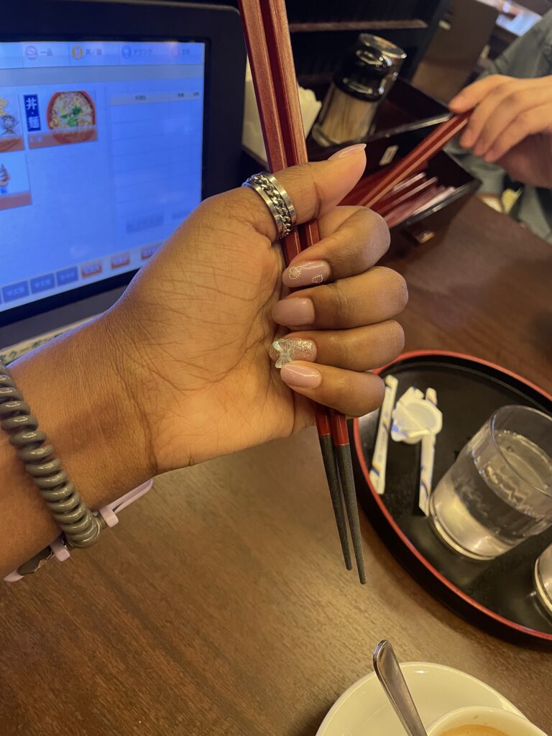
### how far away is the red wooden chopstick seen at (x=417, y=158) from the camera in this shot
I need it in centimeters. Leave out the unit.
44.1

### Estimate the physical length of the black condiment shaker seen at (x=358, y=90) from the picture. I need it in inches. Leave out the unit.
5.0

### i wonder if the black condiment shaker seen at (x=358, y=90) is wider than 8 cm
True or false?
False.

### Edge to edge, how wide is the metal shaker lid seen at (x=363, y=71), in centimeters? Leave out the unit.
5.4

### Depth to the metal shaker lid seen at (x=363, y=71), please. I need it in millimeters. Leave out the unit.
599

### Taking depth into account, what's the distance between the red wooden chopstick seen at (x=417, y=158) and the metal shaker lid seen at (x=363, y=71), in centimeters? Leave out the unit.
21.4

